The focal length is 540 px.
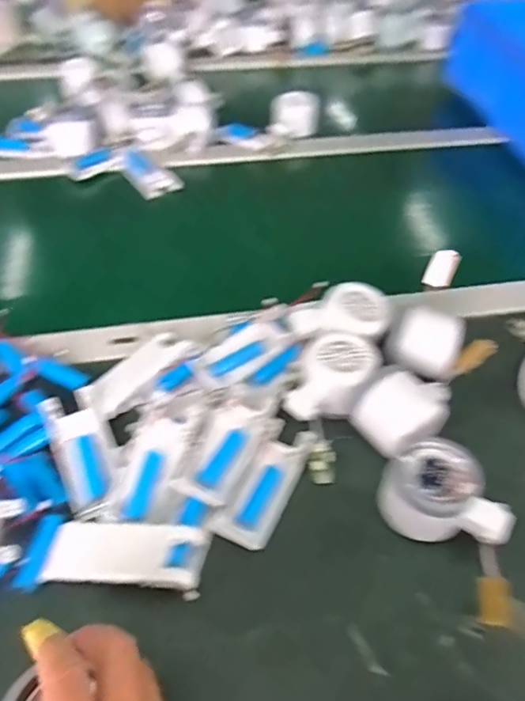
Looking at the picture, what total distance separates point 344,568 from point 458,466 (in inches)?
4.24

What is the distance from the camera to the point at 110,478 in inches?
15.85

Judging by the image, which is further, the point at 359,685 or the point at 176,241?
the point at 176,241

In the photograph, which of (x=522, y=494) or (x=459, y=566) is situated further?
(x=522, y=494)

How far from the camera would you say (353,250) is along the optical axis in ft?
2.808

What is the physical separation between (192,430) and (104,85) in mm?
623

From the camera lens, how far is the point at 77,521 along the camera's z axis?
0.382 m

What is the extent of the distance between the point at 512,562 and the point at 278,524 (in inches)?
6.69

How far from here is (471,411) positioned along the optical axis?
47.0 centimetres

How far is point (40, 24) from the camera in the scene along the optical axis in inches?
40.13

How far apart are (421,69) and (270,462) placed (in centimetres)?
92.8

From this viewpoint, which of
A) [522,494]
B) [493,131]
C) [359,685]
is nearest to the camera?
[359,685]

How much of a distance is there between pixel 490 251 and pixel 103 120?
0.595 meters

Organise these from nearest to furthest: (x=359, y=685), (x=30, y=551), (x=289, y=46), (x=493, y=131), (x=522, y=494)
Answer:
(x=359, y=685), (x=30, y=551), (x=522, y=494), (x=493, y=131), (x=289, y=46)

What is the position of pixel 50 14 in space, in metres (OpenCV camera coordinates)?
(-0.404, -0.639, 1.020)

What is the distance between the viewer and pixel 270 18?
98.7cm

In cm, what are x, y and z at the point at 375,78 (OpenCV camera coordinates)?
(22.2, -53.2, 104.9)

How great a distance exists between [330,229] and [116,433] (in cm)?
53.4

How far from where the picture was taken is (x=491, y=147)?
31.65 inches

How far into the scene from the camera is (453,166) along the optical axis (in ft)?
2.688

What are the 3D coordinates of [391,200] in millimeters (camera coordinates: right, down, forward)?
(202, -234, 838)

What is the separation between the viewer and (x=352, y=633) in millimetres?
350

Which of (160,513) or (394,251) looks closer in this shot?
(160,513)
